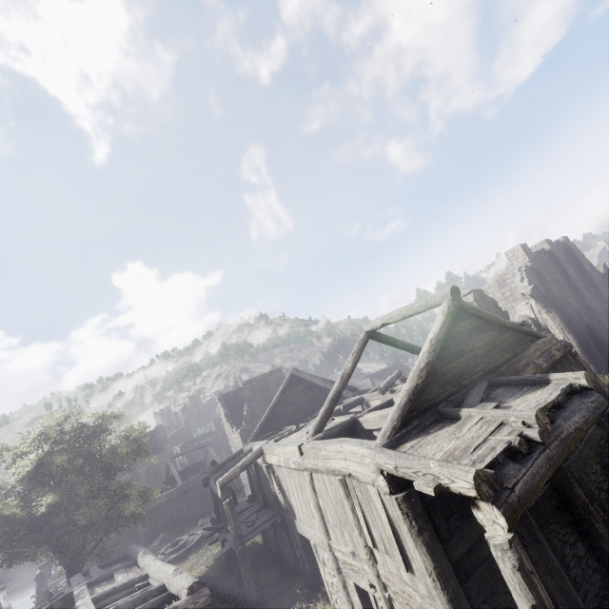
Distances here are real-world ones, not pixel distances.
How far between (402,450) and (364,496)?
1.90 metres

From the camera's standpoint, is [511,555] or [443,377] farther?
[443,377]

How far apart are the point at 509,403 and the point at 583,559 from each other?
4181mm

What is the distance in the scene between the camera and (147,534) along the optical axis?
28797 mm

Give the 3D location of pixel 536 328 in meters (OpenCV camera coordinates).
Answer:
(14.37, 1.51, 18.89)

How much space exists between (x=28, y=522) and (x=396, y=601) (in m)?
17.1

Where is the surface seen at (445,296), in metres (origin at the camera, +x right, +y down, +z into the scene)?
(4.32, -0.25, 9.31)

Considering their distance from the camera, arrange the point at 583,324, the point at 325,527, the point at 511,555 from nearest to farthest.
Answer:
the point at 511,555
the point at 325,527
the point at 583,324

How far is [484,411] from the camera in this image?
264 inches

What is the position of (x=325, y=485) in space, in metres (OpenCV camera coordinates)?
(0.65, 5.54, 9.31)

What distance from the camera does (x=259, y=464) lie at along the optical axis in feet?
51.2

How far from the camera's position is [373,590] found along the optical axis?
7887 millimetres

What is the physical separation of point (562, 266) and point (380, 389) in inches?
930

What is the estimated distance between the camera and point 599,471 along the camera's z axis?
880cm

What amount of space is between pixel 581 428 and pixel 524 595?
3.43 m

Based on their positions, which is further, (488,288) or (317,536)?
(488,288)

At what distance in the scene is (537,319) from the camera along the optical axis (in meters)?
20.4

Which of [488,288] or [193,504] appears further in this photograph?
[193,504]

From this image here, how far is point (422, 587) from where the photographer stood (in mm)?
6203

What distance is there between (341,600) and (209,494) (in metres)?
27.9

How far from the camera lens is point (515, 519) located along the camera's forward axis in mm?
4609

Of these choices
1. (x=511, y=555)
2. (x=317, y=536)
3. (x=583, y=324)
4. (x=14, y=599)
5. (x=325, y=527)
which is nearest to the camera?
(x=511, y=555)

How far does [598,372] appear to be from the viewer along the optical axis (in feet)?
70.9
